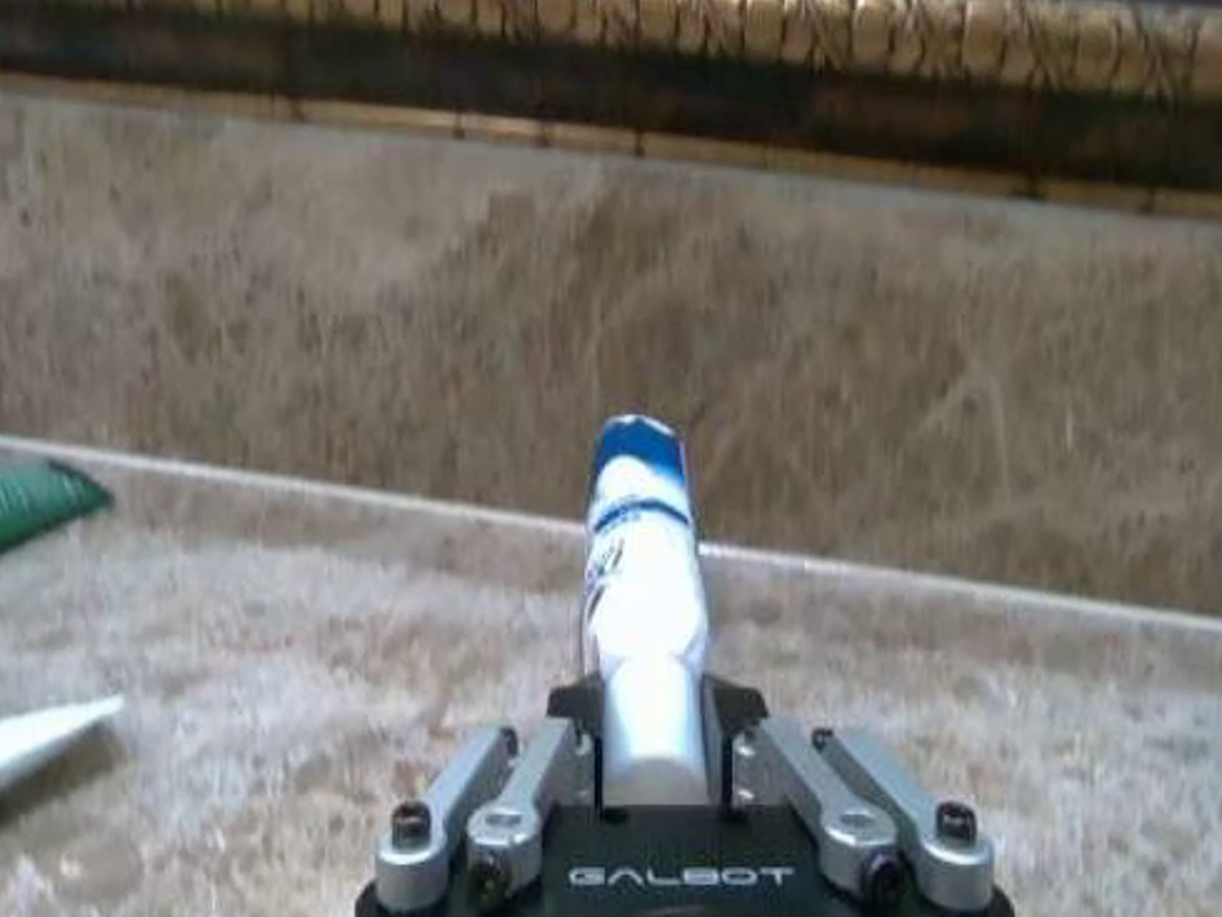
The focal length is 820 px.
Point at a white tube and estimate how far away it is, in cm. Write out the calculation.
Location: (640, 585)
Edge pixels: (583, 612), (708, 612)
Apparent size = 708 − 583 = 125 px
Physical size ≈ 3.6 cm
Distance from the camera = focal length × physical size / apparent size = 820 × 3.6 / 125 = 23.6 cm
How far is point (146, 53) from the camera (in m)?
0.342
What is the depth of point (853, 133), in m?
0.316
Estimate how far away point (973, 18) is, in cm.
28.9
